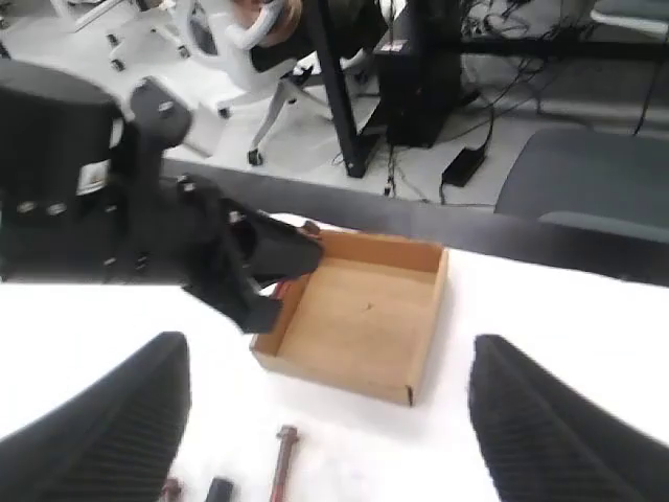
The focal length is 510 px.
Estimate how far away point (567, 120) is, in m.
1.769
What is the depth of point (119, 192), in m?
0.256
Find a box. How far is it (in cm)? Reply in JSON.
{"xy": [335, 377], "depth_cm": 44.8}
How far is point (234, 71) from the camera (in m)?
1.679
